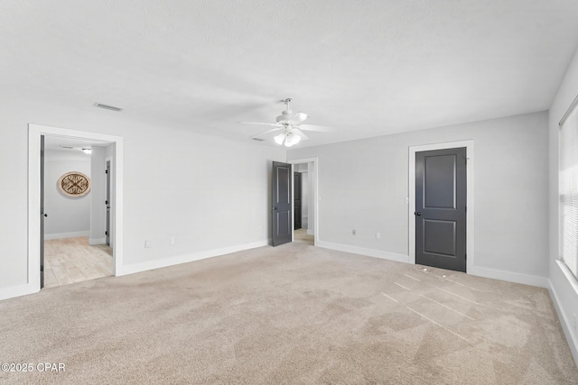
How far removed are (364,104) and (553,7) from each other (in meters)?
1.92

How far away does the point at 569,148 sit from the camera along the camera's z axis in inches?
105

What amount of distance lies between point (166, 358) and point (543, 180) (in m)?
4.98

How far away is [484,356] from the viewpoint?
7.13 ft

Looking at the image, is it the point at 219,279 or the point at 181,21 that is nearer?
the point at 181,21

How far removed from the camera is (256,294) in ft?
11.3

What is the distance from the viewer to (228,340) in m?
2.38

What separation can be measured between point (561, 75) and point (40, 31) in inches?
173

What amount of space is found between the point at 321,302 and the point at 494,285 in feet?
8.42

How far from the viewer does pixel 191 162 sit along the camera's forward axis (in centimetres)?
511

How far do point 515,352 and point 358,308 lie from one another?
1.35 m

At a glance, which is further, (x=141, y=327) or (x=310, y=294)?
(x=310, y=294)

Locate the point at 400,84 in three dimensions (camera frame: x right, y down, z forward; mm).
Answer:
(1167, -1133, 2840)

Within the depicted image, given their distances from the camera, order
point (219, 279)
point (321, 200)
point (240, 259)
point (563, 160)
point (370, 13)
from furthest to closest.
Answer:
1. point (321, 200)
2. point (240, 259)
3. point (219, 279)
4. point (563, 160)
5. point (370, 13)

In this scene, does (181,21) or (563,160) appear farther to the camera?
(563,160)

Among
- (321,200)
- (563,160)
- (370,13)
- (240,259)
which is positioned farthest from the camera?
(321,200)

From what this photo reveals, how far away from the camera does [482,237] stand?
4.21 metres

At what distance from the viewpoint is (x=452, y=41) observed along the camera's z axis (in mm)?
2039

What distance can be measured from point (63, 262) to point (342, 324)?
17.0ft

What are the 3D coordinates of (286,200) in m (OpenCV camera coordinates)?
(-0.06, 0.21, 6.87)

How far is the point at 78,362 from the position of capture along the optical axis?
2078 millimetres

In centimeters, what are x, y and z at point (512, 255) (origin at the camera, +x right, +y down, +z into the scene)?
(327, 92, 397)

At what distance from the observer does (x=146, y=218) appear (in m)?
4.51
